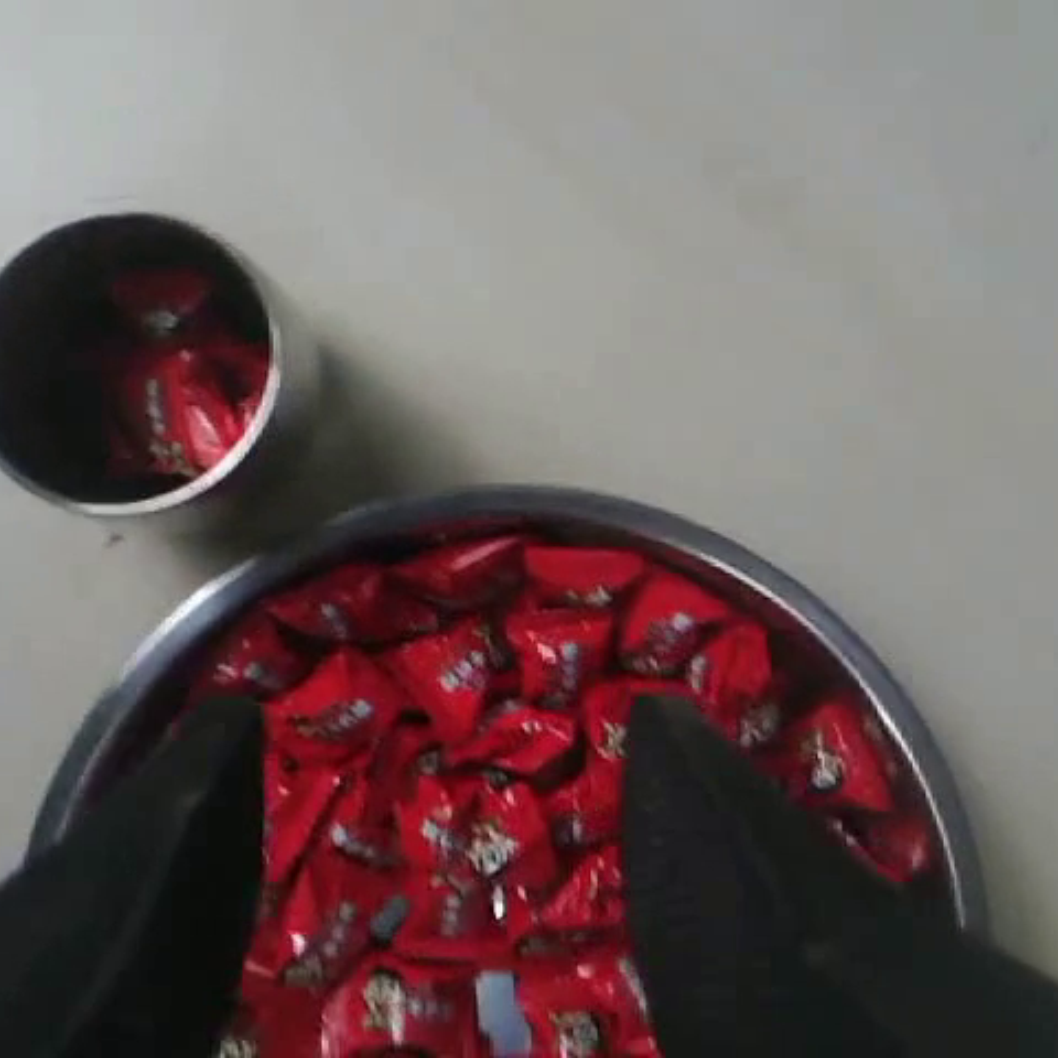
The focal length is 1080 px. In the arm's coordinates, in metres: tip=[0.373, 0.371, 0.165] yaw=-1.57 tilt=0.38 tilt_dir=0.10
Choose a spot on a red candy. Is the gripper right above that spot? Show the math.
Red candy: pixel (589, 578)
Where the gripper would land: (461, 619)
Error right in the picture ≈ 0.032 m
Error up in the picture ≈ 0.012 m
Picture right, in the arm's axes = (cos(yaw), sin(yaw)) = (cos(-1.57), sin(-1.57)) = (0.001, -1.000)
Picture up, in the arm's axes = (-sin(yaw), cos(yaw)) = (1.000, 0.001)
Move = error right * picture right + error up * picture up = 0.032 * (0.001, -1.000) + 0.012 * (1.000, 0.001) = (0.012, -0.032) m
Goal = tip + move = (0.373, 0.371) + (0.012, -0.032) = (0.385, 0.339) m
Distance to move = sqrt(0.012^2 + (-0.032)^2) = 0.034 m
Lined up (within 0.02 m)? 0.034 >= 0.02, so no
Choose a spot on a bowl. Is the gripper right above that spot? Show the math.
Bowl: pixel (133, 715)
Where the gripper would land: (461, 619)
Error right in the picture ≈ -0.078 m
Error up in the picture ≈ -0.023 m
Picture right, in the arm's axes = (cos(yaw), sin(yaw)) = (cos(-1.57), sin(-1.57)) = (0.001, -1.000)
Picture up, in the arm's axes = (-sin(yaw), cos(yaw)) = (1.000, 0.001)
Move = error right * picture right + error up * picture up = -0.078 * (0.001, -1.000) + (-0.023) * (1.000, 0.001) = (-0.023, 0.078) m
Goal = tip + move = (0.373, 0.371) + (-0.023, 0.078) = (0.350, 0.449) m
Distance to move = sqrt((-0.023)^2 + 0.078^2) = 0.081 m
Lined up (within 0.02 m)? 0.081 >= 0.02, so no
